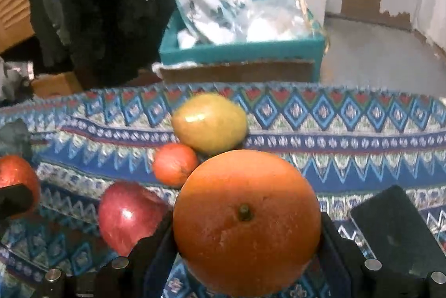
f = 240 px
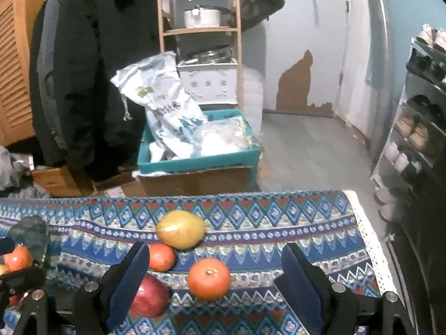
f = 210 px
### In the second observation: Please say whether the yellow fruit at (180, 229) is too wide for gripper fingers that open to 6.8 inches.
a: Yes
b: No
b

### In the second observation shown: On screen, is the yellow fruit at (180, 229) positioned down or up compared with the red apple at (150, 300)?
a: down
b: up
b

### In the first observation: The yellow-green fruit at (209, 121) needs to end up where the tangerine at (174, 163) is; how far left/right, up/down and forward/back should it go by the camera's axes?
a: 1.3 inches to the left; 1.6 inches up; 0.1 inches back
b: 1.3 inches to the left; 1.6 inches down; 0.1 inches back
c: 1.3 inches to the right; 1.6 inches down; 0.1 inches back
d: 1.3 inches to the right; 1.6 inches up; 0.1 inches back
b

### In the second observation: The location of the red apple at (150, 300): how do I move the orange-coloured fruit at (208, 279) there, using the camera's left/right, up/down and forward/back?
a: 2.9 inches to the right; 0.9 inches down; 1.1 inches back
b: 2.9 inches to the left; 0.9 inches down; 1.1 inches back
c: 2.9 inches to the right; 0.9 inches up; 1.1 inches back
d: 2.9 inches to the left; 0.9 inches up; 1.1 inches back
b

